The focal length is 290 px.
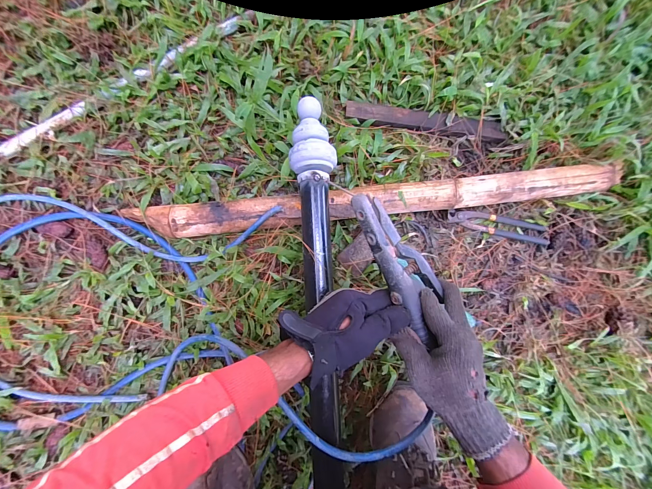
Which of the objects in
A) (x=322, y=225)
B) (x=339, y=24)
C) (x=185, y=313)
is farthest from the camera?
(x=339, y=24)

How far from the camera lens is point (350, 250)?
0.53 m

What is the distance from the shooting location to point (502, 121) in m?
0.54

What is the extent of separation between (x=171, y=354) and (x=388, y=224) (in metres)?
0.41

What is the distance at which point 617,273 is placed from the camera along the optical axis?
0.56 meters

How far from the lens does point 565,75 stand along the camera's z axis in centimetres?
55.4

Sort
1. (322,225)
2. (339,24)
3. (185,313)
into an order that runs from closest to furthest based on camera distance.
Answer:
(322,225)
(185,313)
(339,24)

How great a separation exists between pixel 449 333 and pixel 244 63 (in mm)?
552

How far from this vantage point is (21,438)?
1.471ft

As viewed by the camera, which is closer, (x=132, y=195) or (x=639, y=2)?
(x=132, y=195)

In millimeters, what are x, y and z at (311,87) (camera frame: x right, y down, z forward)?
(-25, -281, 512)

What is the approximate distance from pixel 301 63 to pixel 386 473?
720 millimetres

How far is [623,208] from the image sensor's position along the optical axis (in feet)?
1.81

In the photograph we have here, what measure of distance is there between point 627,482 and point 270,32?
103.1 cm

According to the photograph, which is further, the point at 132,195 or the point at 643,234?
the point at 643,234

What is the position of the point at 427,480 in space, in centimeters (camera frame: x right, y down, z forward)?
(14.3, 33.2, 40.1)

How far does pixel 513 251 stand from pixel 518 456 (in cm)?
39.0

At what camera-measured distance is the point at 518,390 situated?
1.753 feet

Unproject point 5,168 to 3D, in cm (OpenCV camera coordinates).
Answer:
(-53.7, -12.7, 47.7)

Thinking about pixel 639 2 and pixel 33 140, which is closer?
pixel 33 140

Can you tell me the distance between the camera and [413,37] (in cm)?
54.7

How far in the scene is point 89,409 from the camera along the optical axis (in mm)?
462

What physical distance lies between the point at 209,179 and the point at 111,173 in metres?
0.17
